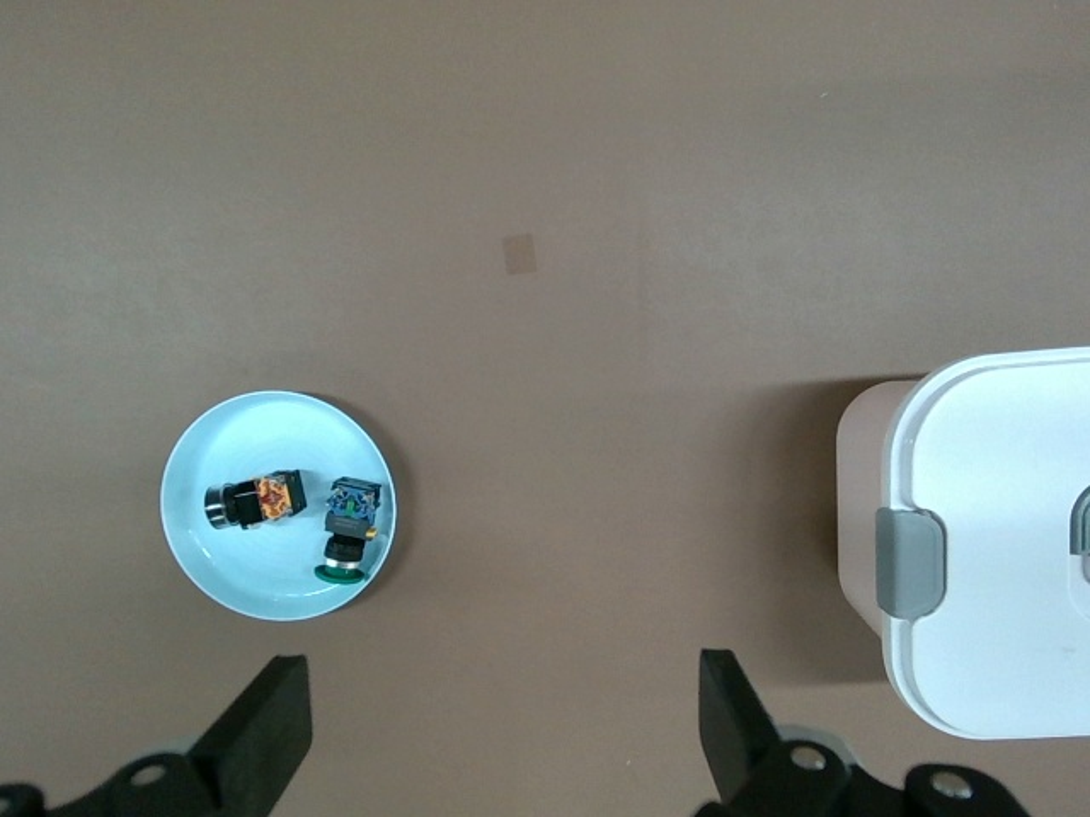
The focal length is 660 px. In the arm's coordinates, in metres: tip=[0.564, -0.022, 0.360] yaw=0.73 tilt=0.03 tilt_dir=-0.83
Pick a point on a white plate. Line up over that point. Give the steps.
White plate: at (256, 571)
Spot straight below the gripper: (538, 441)
Error right in the image ≈ -0.234 m
Error up in the image ≈ -0.104 m
Image right, in the arm's axes = (cos(yaw), sin(yaw)) = (cos(0.73), sin(0.73)) = (0.745, 0.667)
Image up, in the arm's axes = (-sin(yaw), cos(yaw)) = (-0.667, 0.745)
Move = error right × image right + error up × image up = -0.234 × (0.745, 0.667) + (-0.104) × (-0.667, 0.745) = (-0.105, -0.234) m
Target = tip + move = (0.564, -0.022) + (-0.105, -0.234) = (0.459, -0.256) m
Distance to move = √((-0.105)² + (-0.234)²) = 0.256 m
Lined up before moving (within 0.02 m)? 0.256 ≥ 0.02, so no
